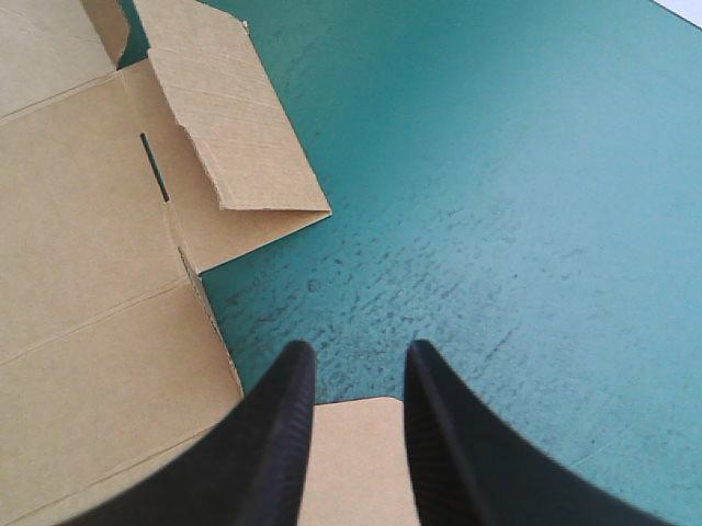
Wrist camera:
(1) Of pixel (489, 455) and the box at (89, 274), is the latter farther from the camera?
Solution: Yes
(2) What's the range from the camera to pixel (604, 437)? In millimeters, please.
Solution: 344
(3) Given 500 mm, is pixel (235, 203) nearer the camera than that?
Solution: Yes
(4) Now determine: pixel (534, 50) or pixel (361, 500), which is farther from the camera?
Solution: pixel (534, 50)
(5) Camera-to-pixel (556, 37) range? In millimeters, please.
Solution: 428
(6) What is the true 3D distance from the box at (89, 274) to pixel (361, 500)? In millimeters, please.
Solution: 236
